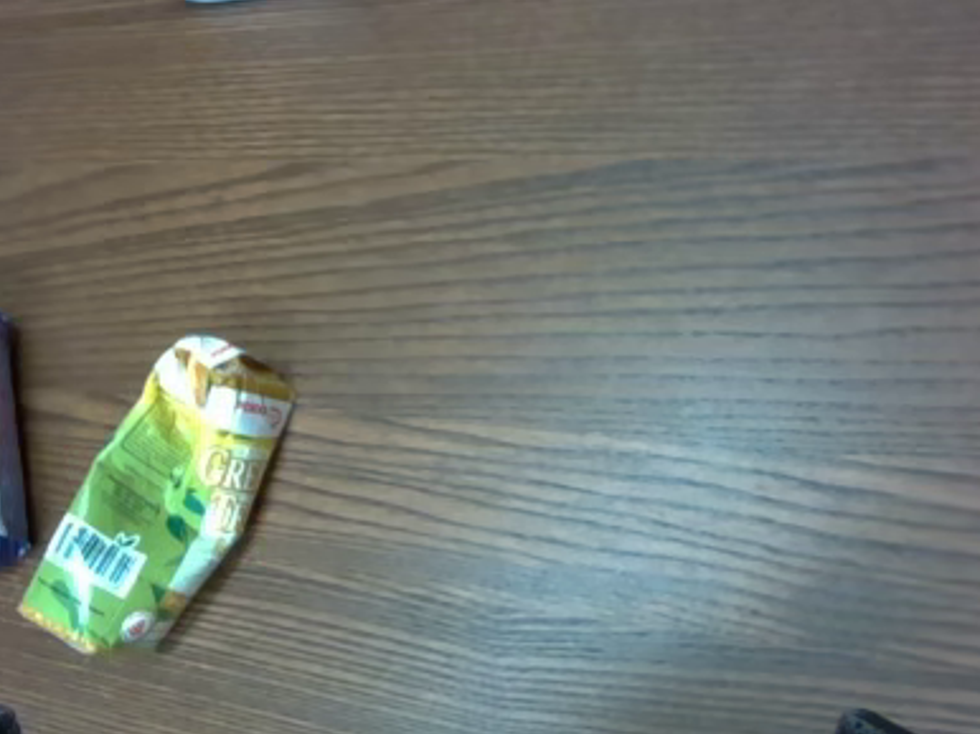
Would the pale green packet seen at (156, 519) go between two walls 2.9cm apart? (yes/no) no
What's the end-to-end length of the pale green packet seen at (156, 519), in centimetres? It comes to about 13.2cm.
